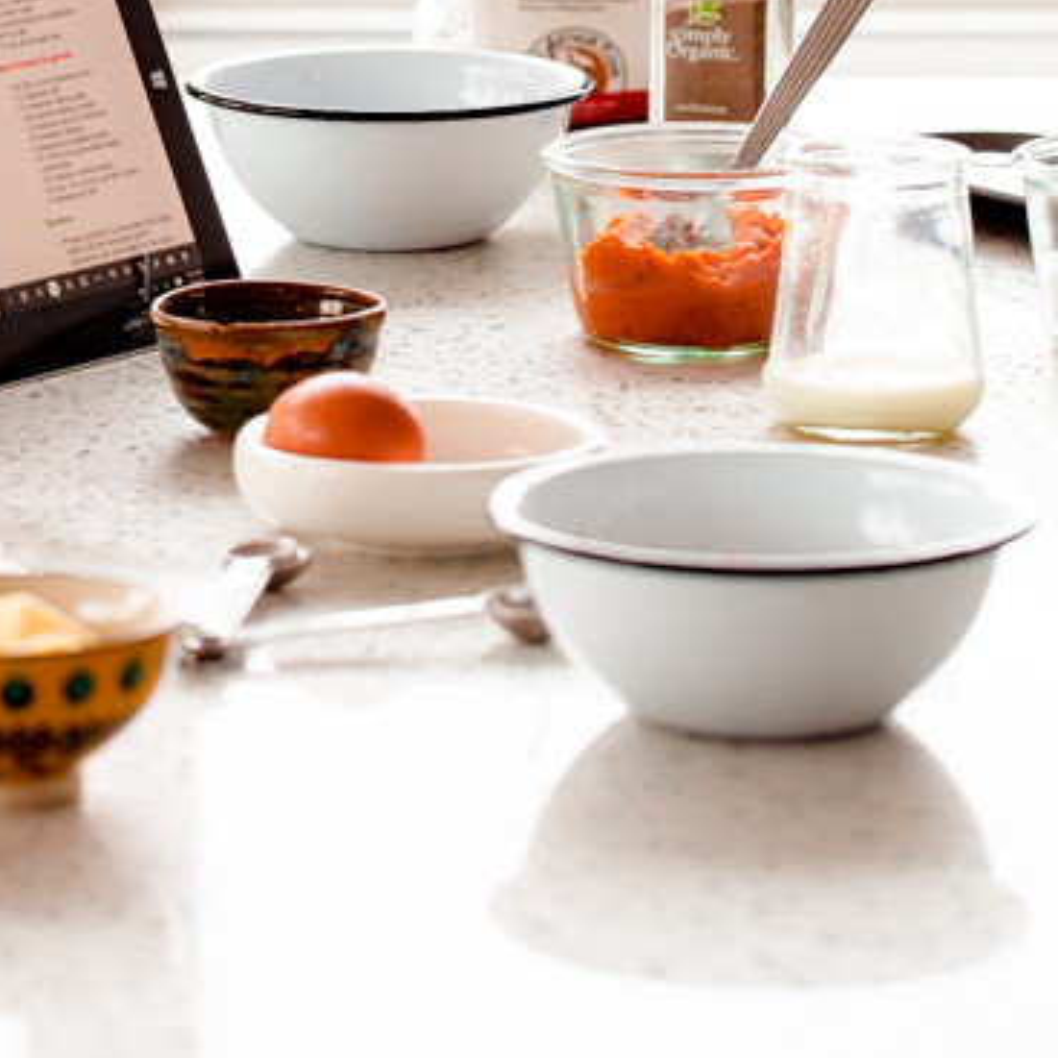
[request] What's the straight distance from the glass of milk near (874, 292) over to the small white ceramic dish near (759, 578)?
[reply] 0.31m.
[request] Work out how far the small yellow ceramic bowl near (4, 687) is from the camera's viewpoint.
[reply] 1.26m.
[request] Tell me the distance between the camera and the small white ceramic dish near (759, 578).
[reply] 1.29m.
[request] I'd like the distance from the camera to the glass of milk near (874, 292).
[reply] 1.58m.
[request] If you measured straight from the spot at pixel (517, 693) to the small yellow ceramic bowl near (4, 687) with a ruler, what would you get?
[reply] 0.19m.
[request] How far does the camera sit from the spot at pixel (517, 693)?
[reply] 1.36m.
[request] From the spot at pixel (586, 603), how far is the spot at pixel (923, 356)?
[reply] 0.32m.
